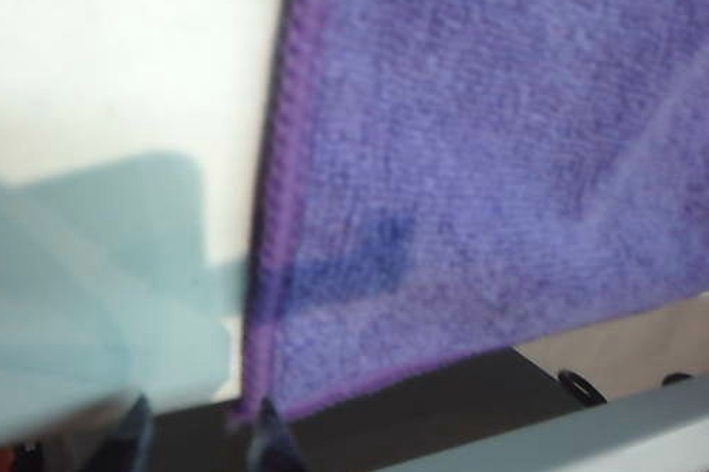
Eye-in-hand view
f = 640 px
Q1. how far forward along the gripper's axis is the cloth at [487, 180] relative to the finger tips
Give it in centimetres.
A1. 3.8 cm.

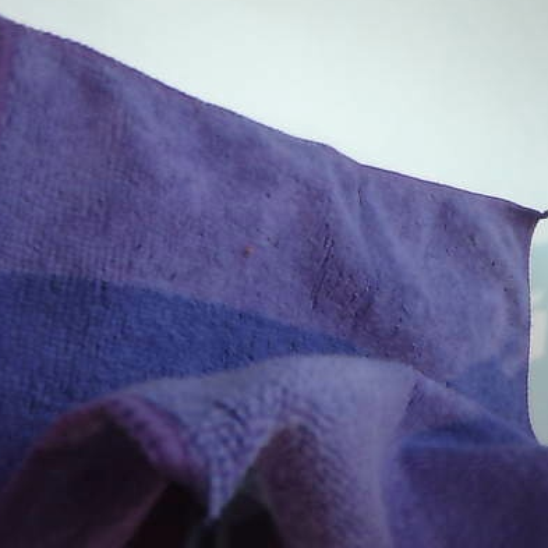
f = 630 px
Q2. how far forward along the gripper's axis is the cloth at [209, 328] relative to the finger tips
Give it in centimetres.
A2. 9.0 cm.

